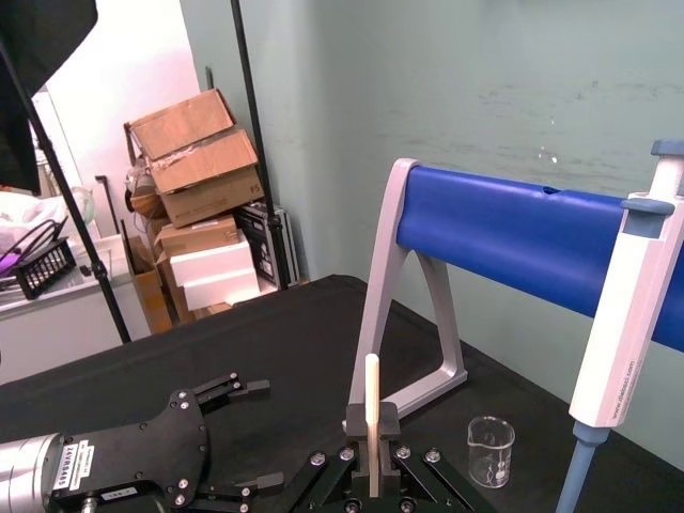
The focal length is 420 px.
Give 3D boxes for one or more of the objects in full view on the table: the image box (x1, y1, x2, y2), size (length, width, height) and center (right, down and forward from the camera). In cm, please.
- glass beaker: [468, 416, 515, 488]; [3.9, 3.9, 5.2]; [13.4, 17.8, 37.3] cm

